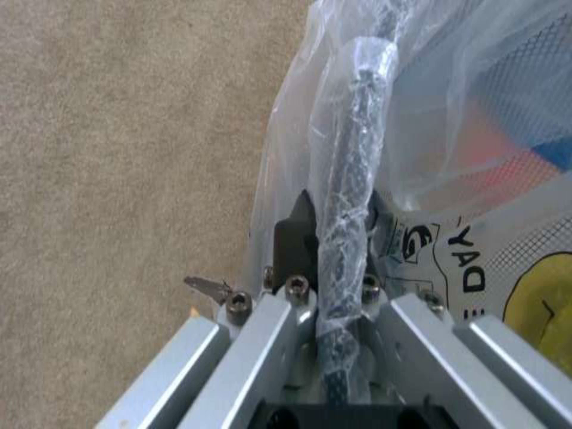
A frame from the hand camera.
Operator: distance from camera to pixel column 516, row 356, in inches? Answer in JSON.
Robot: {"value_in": 2.8}
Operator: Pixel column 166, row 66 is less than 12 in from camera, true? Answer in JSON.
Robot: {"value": false}
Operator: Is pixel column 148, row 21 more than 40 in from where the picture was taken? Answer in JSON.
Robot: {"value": false}
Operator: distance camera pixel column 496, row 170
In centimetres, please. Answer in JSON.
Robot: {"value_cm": 21.5}
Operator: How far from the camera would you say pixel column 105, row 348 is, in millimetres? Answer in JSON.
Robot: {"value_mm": 340}
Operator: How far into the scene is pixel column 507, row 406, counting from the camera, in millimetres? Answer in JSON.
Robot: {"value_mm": 61}
